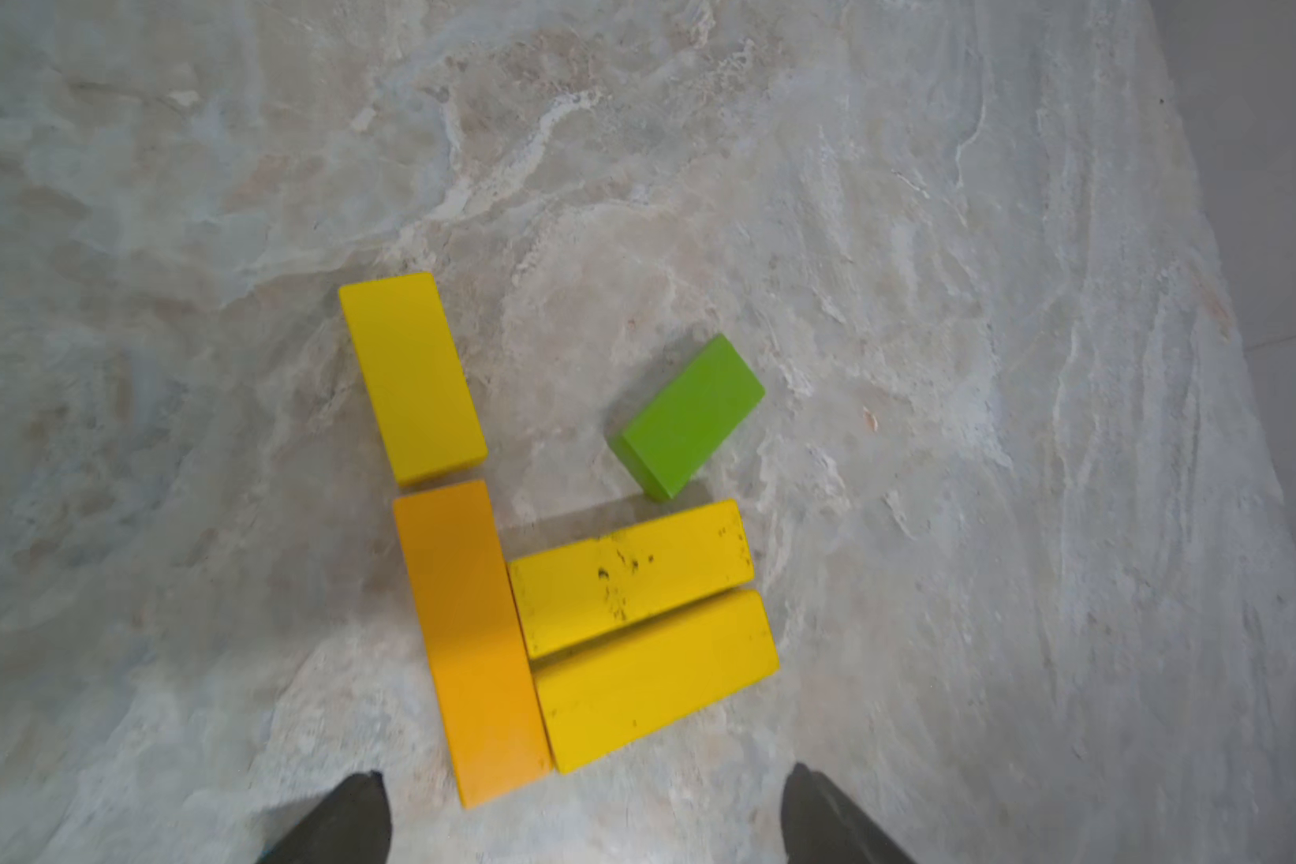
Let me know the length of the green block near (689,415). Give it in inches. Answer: 2.6 in
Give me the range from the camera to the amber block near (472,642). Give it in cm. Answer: 15.7 cm
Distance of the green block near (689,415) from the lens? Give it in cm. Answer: 20.3 cm
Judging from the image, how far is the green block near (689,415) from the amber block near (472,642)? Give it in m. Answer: 0.110 m
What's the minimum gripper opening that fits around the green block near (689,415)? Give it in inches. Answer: 1.2 in
